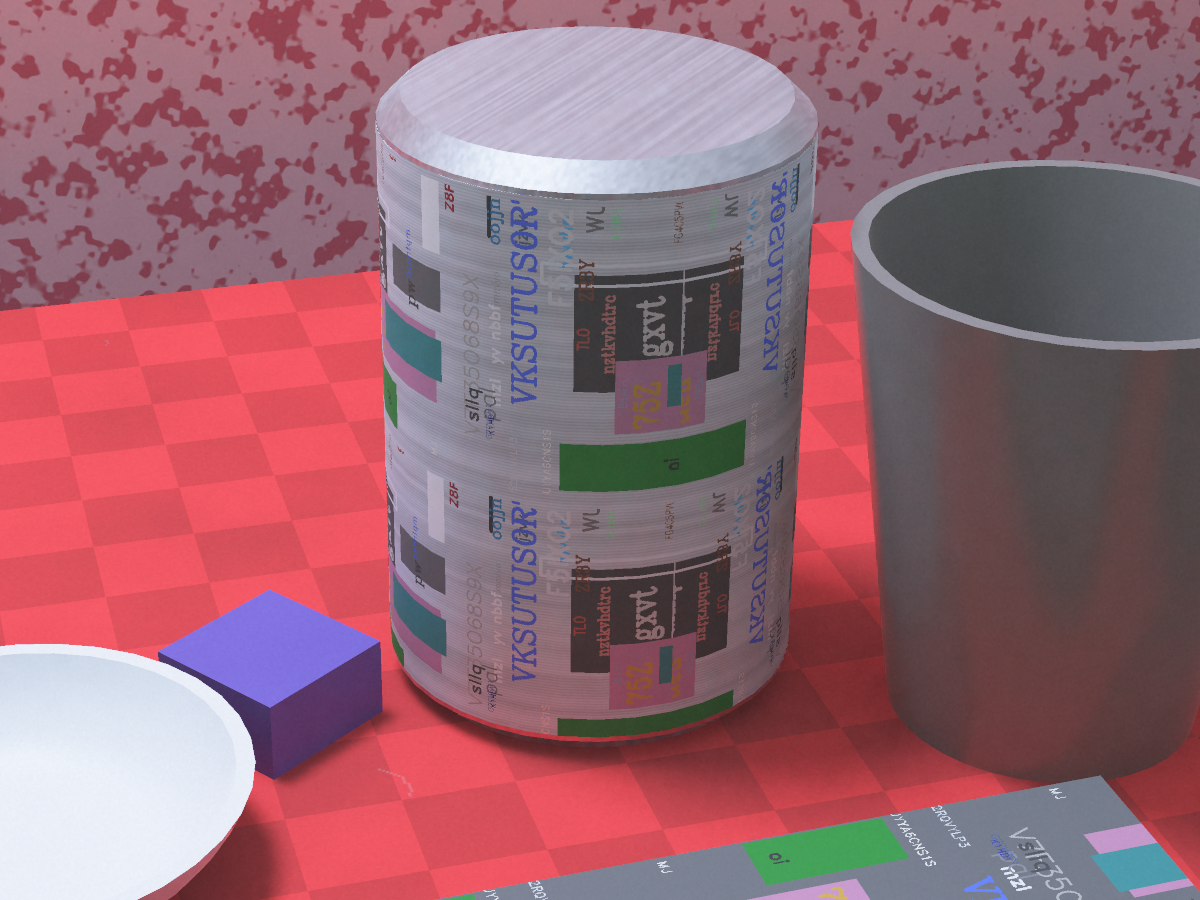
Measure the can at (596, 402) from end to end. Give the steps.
Real size: about 12.7 cm
Opposite edges: (596, 27), (596, 747)
Size in pixels = 747 - 27 = 720 px
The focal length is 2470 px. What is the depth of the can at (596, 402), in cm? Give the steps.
Depth = focal length * real size / size in pixels = 2470 * 12.7 / 720 = 43.6 cm
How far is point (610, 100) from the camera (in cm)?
40.7
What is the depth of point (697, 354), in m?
0.399
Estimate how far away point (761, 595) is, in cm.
43.3
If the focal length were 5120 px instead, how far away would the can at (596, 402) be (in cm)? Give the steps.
Depth = focal length * real size / size in pixels = 5120 * 12.7 / 720 = 90.3 cm
